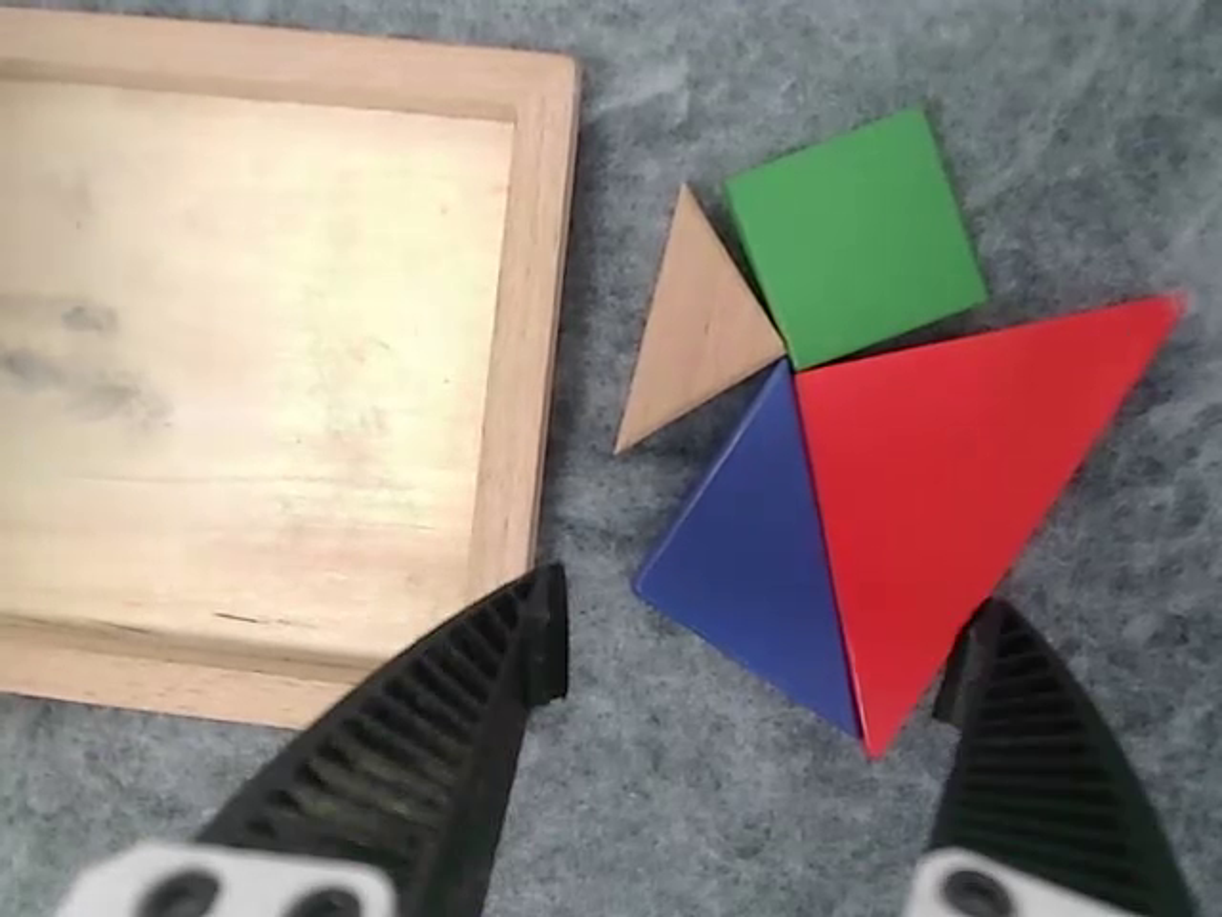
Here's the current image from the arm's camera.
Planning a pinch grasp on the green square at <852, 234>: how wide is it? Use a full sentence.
The true width of the green square at <852, 234> is 3.6 cm.

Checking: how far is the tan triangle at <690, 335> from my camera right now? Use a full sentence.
Relative to the camera, the tan triangle at <690, 335> sits at a depth of 15.1 cm.

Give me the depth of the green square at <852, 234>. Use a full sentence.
The photo places the green square at <852, 234> at a depth of 14.8 cm.

